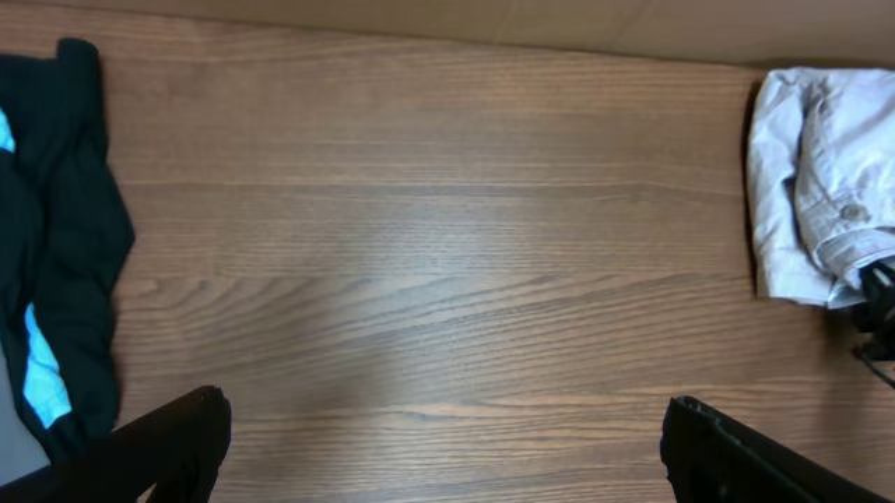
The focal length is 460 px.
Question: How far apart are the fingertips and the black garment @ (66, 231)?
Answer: 41.8 cm

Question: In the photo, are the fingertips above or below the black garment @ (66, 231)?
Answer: below

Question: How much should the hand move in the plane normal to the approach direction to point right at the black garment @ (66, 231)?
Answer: 31.3 cm left, then 7.3 cm down

